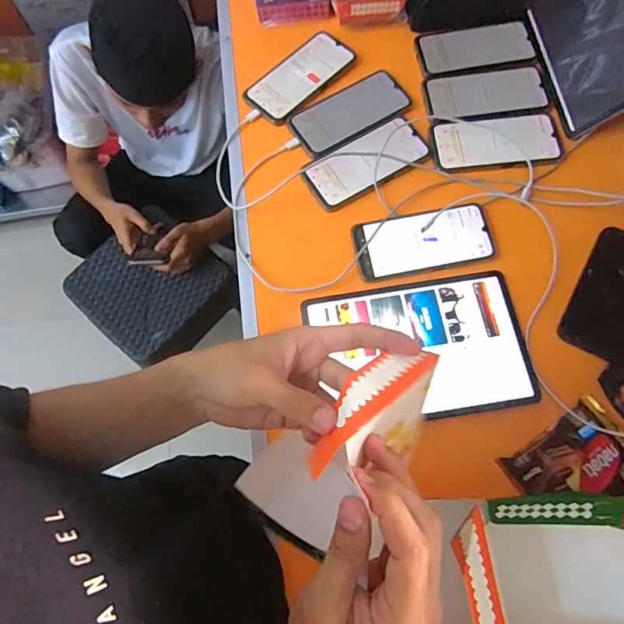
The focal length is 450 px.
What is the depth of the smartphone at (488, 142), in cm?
60.9
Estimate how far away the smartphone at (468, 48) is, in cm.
66.5
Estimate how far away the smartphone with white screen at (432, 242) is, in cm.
56.4
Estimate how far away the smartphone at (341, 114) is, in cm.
63.6
